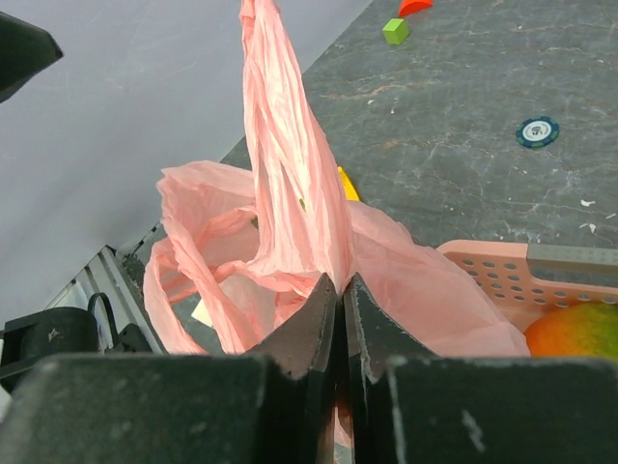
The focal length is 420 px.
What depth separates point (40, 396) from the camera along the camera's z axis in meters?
0.034

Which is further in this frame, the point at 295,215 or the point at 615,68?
the point at 615,68

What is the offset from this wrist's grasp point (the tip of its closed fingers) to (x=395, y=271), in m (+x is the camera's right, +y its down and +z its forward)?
(0.027, 0.000, 0.035)

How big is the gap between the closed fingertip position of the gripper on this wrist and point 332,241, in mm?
25

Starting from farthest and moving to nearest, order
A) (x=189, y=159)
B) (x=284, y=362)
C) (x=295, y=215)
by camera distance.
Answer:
(x=189, y=159) → (x=295, y=215) → (x=284, y=362)

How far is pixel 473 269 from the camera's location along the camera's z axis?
0.297m

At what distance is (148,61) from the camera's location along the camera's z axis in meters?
0.641

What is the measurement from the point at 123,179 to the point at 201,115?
16.3 cm

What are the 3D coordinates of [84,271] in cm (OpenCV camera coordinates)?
(-36.4, 6.4, 71.1)

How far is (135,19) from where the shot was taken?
610 mm

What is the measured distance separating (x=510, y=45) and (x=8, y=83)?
1.626 ft

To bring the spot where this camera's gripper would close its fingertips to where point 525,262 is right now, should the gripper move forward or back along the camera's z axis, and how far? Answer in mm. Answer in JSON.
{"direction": "forward", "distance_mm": 113}

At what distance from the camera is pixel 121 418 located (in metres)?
0.032

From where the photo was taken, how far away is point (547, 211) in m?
0.352

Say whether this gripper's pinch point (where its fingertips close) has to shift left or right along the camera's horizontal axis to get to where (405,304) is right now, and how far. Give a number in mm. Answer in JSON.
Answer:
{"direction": "right", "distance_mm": 30}

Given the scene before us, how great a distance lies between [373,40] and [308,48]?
161 mm

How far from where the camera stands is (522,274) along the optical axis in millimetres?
274

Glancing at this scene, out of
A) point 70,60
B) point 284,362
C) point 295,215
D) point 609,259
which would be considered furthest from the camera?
point 70,60

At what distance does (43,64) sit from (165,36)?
1.549 ft

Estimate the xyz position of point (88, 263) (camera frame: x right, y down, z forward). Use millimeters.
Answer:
(-362, 52, 718)

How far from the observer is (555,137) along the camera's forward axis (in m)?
0.384

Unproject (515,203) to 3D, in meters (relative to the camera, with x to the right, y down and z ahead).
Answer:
(0.192, -0.027, 0.373)

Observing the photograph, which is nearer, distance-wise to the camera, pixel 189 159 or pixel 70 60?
pixel 70 60

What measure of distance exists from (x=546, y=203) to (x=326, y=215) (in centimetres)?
30.7

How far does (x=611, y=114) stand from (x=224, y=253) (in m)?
0.383

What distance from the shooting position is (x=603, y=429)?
0.028m
